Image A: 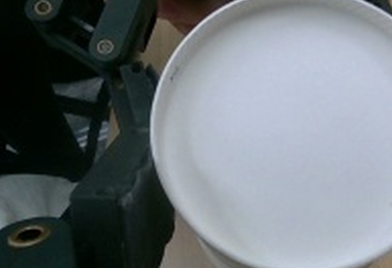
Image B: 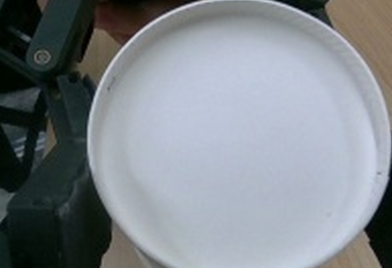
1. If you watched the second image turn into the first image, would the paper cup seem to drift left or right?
right
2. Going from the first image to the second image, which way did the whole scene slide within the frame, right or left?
left
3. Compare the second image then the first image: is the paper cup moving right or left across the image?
right
